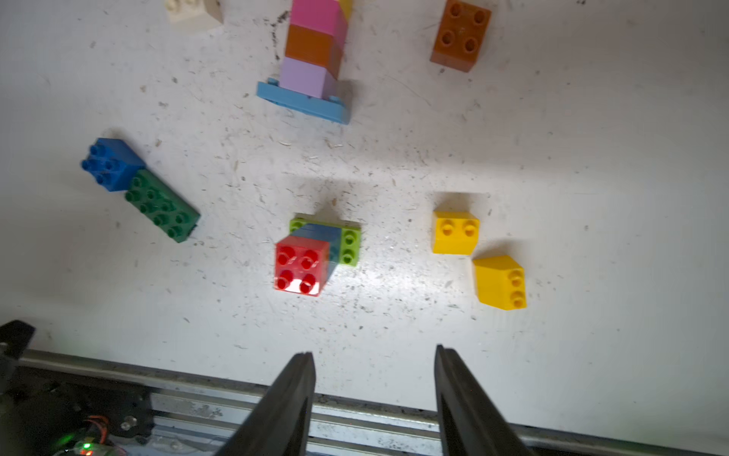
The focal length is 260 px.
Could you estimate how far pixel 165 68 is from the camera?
22.3 cm

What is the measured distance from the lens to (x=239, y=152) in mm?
231

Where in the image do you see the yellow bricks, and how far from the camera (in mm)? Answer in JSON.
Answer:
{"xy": [456, 233], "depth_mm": 197}

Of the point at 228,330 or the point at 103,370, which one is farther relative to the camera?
the point at 103,370

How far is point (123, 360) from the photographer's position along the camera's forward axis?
287mm

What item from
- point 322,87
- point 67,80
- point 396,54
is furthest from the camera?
point 67,80

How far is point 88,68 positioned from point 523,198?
1.311ft

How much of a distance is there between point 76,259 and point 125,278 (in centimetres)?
5.6

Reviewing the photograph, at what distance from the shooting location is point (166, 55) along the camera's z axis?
221mm

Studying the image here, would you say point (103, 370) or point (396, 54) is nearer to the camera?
point (396, 54)

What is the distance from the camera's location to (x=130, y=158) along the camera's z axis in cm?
23.1

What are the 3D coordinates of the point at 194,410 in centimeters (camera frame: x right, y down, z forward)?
(-19.8, 19.8, 28.8)

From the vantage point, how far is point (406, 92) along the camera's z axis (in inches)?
8.18

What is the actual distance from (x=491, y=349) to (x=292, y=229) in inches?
8.48

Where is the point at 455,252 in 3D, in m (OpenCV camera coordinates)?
(0.071, 0.023, 0.212)

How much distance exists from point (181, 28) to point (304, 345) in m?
0.287

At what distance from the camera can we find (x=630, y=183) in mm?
206

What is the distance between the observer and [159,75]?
225mm
